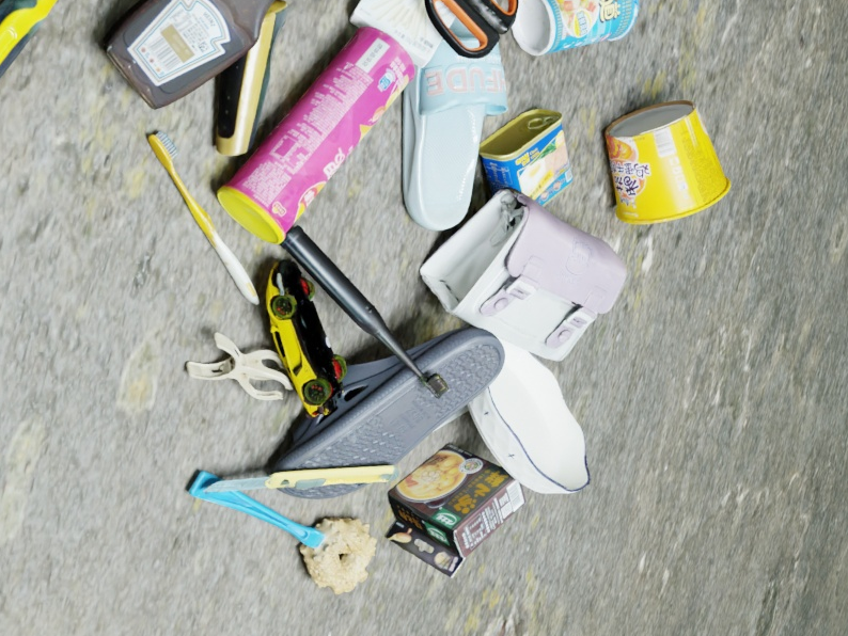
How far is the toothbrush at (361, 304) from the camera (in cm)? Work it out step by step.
Edges: (287, 232), (441, 396)
Real span across the view ~ 21.3 cm
Span in the image = sqrt((441 - 287)**2 + (396 - 232)**2) = 225 px
Focal length ~ 980 px
Depth = focal length * real span / span in the image = 980 * 21.3 / 225 = 92.8 cm
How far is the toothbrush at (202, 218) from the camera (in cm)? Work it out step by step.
Edges: (152, 131), (257, 304)
Real span across the view ~ 18.0 cm
Span in the image = sqrt((257 - 152)**2 + (304 - 131)**2) = 202 px
Depth = focal length * real span / span in the image = 980 * 18.0 / 202 = 87.3 cm
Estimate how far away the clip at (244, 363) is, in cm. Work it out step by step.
Edges: (187, 362), (284, 394)
Real span across the view ~ 9.6 cm
Span in the image = sqrt((284 - 187)**2 + (394 - 362)**2) = 102 px
Depth = focal length * real span / span in the image = 980 * 9.6 / 102 = 92.2 cm
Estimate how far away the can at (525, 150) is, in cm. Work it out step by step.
Edges: (538, 109), (539, 204)
Real span across the view ~ 10.5 cm
Span in the image = sqrt((539 - 538)**2 + (204 - 109)**2) = 95 px
Depth = focal length * real span / span in the image = 980 * 10.5 / 95 = 108.3 cm
